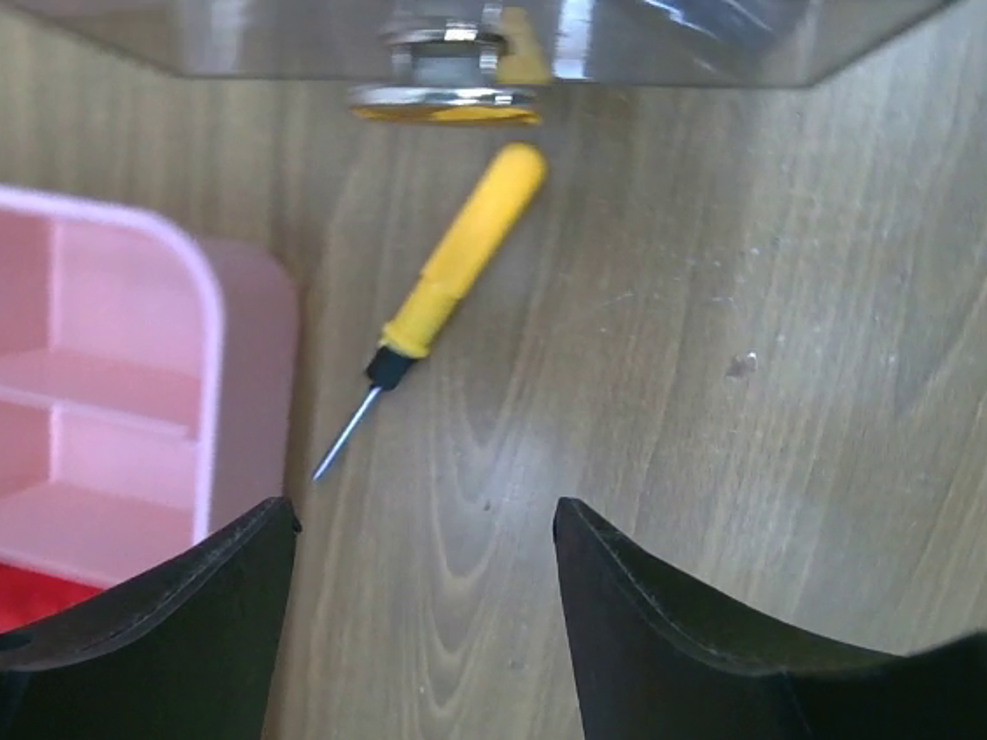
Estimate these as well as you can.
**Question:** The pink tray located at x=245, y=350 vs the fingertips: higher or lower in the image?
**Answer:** The pink tray located at x=245, y=350 is higher in the image.

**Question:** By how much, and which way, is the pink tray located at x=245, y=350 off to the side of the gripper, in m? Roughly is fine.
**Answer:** 0.06 meters to the left, roughly.

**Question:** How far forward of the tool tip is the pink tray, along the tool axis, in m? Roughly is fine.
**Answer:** Approx. 0.08 meters.

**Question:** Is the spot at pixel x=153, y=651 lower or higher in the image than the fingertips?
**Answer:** The spot at pixel x=153, y=651 is lower in the image.

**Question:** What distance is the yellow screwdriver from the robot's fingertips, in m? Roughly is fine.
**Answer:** Roughly 0.11 meters.

